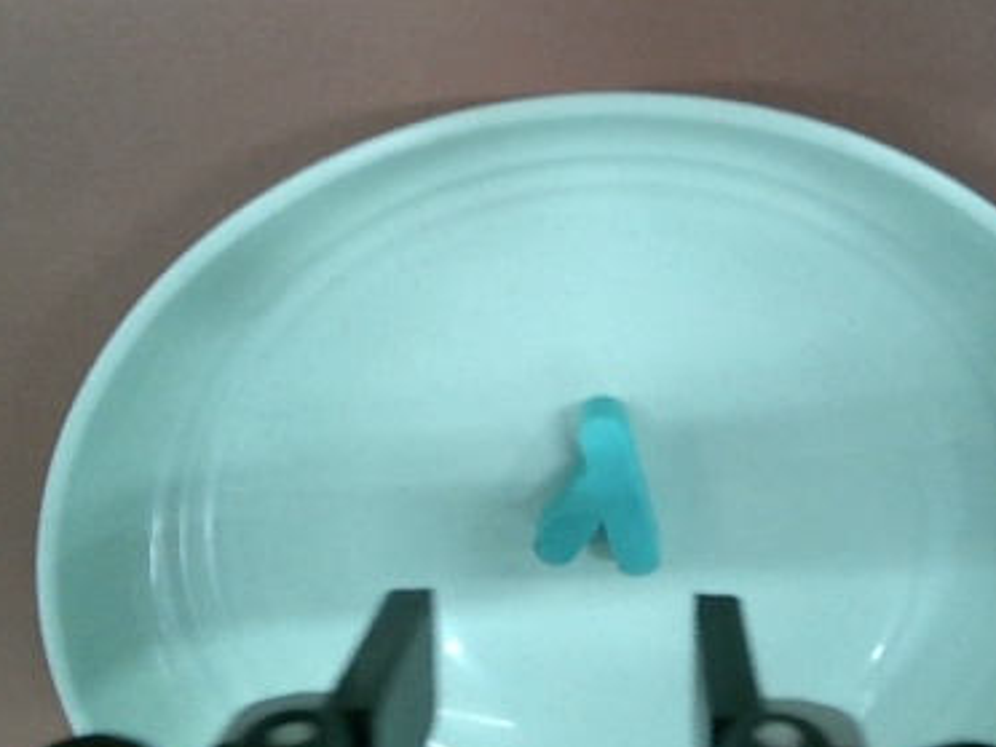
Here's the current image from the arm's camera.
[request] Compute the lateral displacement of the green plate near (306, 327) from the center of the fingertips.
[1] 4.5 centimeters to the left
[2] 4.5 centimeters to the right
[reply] 1
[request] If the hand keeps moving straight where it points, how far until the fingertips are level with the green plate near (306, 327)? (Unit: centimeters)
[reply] 1.9 centimeters.
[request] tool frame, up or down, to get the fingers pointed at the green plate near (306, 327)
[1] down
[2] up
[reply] 2
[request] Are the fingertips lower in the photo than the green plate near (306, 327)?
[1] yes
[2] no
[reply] 1
